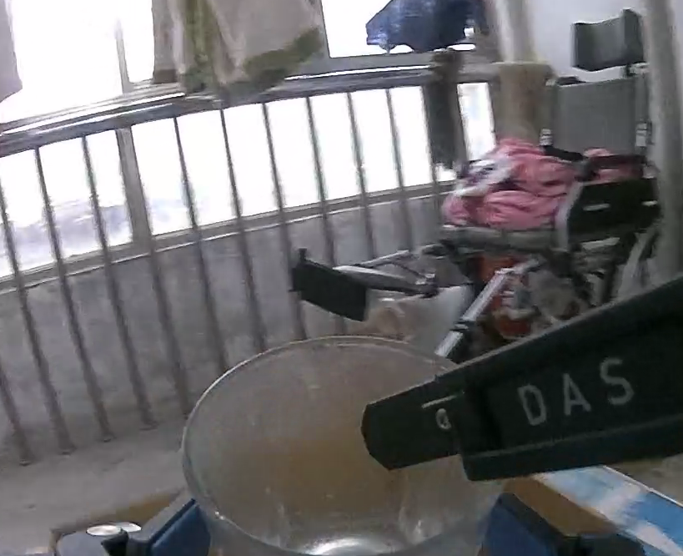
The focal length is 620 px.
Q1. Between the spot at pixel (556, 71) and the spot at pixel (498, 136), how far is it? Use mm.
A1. 366

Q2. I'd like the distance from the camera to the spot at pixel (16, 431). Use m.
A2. 1.887

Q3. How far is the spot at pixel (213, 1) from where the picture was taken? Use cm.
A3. 144.3

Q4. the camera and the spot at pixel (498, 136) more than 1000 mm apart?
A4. Yes

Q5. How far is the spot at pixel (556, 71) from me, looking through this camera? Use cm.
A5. 229.4

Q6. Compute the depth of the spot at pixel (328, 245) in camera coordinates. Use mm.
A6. 2219

